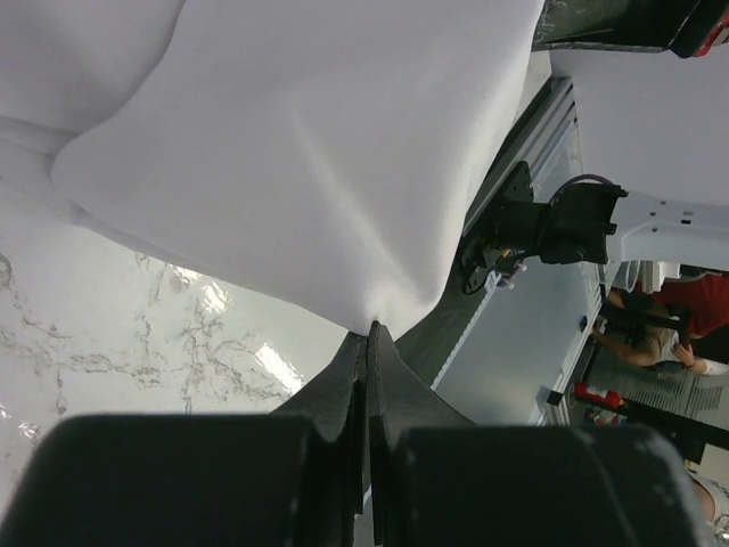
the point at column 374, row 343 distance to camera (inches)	5
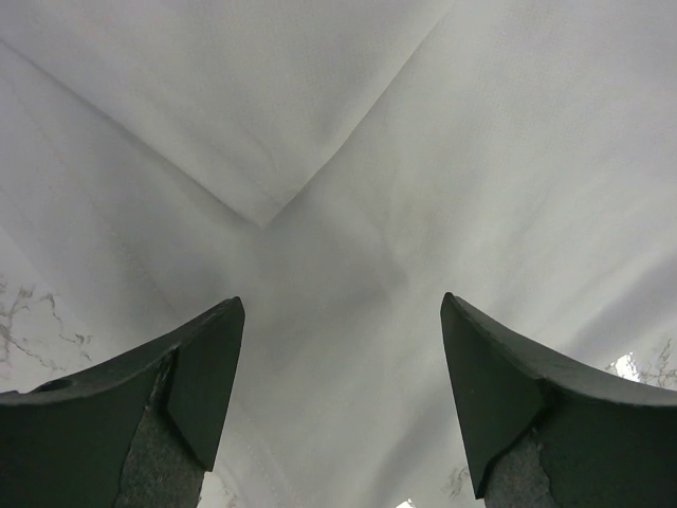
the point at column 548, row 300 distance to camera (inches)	7
